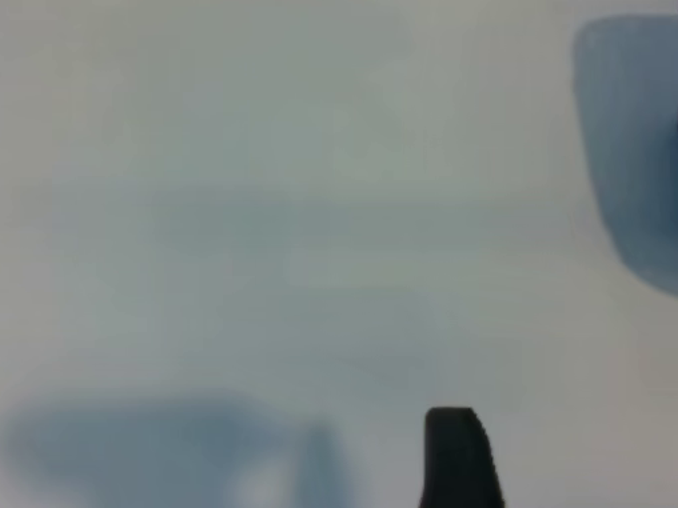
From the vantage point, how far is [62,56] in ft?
1.255

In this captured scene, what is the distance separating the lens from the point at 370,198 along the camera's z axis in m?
0.338

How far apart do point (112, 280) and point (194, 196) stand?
57mm

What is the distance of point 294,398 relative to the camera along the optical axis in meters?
0.284

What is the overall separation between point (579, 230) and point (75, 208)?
0.241 m

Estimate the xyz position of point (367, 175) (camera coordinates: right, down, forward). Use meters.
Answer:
(0.014, -0.040, 0.346)

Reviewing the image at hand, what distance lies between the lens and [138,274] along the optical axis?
311 millimetres

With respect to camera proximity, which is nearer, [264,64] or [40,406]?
[40,406]

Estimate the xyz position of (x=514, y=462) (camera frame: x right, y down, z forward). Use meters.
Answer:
(0.068, 0.080, 0.274)

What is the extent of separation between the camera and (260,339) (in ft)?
0.973

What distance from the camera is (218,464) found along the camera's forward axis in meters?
0.269

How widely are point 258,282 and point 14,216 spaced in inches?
4.83

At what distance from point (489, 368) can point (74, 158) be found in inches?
8.86

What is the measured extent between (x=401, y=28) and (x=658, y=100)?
14.8 centimetres

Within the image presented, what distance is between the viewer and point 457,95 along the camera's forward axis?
37.7cm

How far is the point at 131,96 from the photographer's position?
1.208 feet

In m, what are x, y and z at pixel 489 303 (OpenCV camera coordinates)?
(0.067, 0.022, 0.310)

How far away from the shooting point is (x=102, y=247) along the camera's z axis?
1.042 feet

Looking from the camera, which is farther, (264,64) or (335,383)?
(264,64)

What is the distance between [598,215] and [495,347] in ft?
0.300
